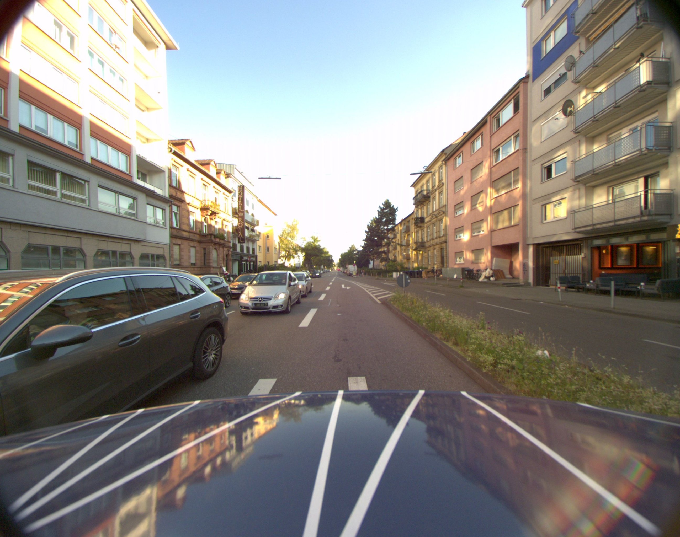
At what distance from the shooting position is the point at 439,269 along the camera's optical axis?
3327cm

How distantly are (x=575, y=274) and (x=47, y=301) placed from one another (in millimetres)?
21574

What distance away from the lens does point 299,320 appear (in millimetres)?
8075

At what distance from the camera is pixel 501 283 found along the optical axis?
18.9m

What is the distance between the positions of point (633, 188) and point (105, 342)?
2027 centimetres

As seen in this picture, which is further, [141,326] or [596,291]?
[596,291]

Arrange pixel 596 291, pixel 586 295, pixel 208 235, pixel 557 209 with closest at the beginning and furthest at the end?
pixel 596 291 → pixel 586 295 → pixel 557 209 → pixel 208 235

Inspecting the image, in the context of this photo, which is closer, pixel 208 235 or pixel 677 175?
pixel 677 175

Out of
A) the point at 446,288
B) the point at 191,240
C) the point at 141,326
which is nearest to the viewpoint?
the point at 141,326

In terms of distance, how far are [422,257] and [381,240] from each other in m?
11.0

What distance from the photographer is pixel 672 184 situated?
33.0 ft

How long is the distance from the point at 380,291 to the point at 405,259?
34.9m

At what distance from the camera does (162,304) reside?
2922 millimetres

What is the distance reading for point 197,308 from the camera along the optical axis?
3.62 metres

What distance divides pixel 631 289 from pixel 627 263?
11.4 ft

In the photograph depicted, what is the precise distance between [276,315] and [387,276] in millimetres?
34765

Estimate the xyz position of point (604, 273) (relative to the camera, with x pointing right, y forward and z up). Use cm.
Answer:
(1502, 1365, -10)

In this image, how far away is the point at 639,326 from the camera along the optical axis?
7.17m

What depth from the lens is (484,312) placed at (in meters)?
9.22

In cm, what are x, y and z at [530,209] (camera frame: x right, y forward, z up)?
(1398, 1762, 452)

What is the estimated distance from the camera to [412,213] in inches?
1753

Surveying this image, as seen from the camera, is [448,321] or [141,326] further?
[448,321]

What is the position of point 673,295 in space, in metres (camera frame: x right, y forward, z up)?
(13.60, 9.78, -1.01)
